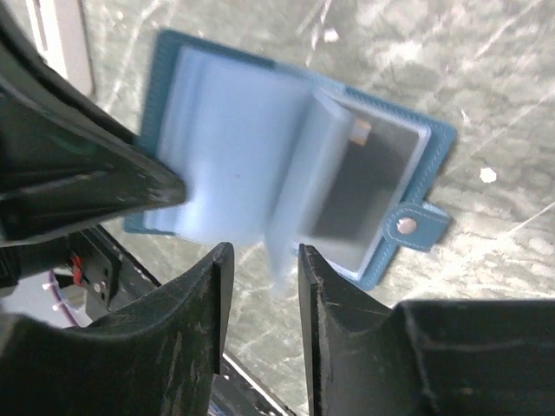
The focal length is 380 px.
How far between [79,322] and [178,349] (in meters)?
0.488

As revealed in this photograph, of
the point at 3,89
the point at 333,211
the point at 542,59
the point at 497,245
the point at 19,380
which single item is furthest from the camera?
the point at 333,211

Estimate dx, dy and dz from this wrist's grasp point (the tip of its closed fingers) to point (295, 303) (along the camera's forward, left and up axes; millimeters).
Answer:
(117, -17, -50)

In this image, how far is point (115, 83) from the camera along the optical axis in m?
0.340

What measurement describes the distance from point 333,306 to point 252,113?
11.7 centimetres

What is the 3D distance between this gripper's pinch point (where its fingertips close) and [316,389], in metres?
0.069

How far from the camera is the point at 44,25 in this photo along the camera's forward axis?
338 millimetres

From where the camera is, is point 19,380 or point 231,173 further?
point 231,173

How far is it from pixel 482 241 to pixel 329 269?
0.374 ft

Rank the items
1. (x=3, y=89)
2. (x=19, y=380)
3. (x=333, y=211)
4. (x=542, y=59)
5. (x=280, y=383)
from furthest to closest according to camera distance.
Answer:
(x=280, y=383) → (x=333, y=211) → (x=542, y=59) → (x=3, y=89) → (x=19, y=380)

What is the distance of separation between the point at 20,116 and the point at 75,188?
0.117ft

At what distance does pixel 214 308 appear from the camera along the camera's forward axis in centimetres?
11.3

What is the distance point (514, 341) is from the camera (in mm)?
32

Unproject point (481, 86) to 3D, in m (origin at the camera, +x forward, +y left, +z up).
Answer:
(0.172, -0.095, 0.057)

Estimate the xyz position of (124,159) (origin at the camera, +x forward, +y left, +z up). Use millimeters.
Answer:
(166, 67, 21)

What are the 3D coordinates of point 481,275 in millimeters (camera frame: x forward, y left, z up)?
(189, -103, -34)

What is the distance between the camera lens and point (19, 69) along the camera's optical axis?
0.136 meters

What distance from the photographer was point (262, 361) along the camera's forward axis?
0.982 feet

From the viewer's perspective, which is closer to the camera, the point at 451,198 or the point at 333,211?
the point at 451,198

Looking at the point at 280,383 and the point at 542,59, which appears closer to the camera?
the point at 542,59

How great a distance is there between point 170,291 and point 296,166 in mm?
112

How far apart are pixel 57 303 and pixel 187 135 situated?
17.44 inches

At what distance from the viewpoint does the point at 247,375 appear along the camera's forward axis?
0.314m

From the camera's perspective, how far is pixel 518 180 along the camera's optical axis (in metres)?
0.171

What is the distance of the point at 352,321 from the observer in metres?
0.071

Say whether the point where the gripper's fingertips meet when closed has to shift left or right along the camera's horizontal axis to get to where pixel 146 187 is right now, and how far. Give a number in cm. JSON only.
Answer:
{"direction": "left", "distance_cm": 5.7}

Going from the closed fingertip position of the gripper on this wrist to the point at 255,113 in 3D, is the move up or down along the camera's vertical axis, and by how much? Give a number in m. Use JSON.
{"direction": "up", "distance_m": 0.062}
